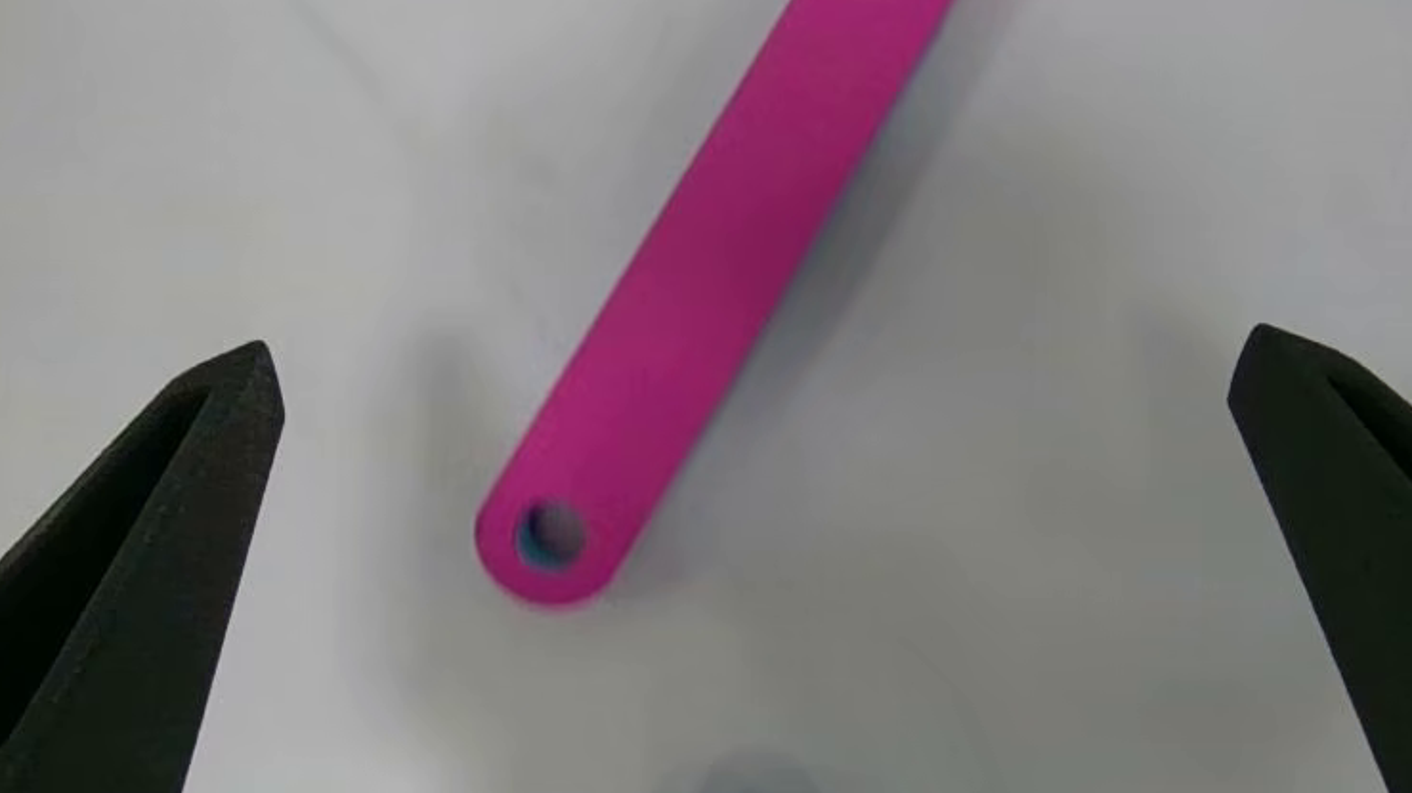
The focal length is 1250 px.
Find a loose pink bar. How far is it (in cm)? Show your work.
Location: (746, 203)
Endpoints: (691, 166), (815, 241)
Size in the image = √((815 − 691)² + (241 − 166)²) = 145 px
Real size ≈ 2.0 cm
Depth = focal length × real size ÷ size in the image = 1250 × 2.0 ÷ 145 = 17.2 cm
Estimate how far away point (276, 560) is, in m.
0.175
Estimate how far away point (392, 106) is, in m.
0.189
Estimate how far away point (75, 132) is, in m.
0.190
